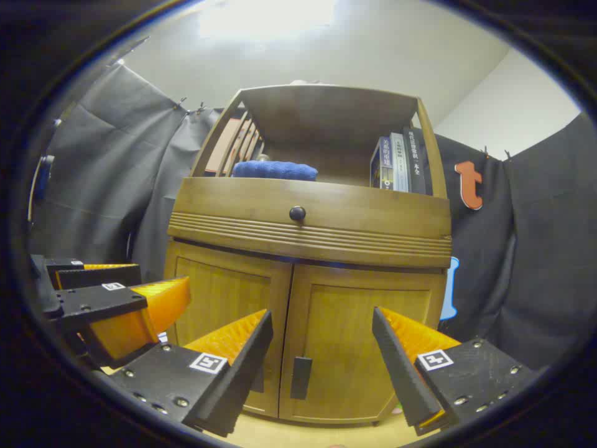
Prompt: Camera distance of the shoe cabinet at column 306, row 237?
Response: about 29 cm

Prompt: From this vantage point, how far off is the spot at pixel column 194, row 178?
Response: about 35 cm

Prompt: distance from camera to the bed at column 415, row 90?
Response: no bed in view

